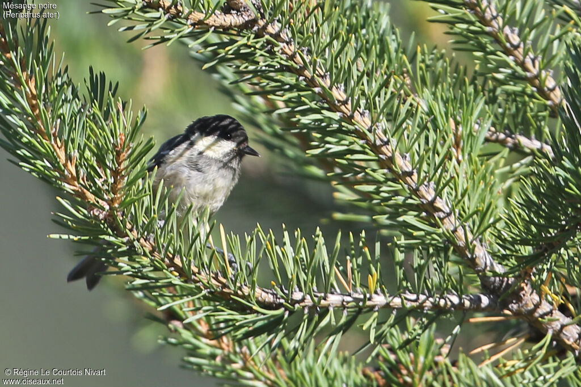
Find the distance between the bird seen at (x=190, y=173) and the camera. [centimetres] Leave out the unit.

36.5

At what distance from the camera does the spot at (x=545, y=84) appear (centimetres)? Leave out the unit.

24.1

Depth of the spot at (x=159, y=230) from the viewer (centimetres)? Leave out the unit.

22.2

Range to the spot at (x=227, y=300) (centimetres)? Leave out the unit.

22.5

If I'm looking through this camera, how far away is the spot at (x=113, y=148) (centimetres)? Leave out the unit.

21.8

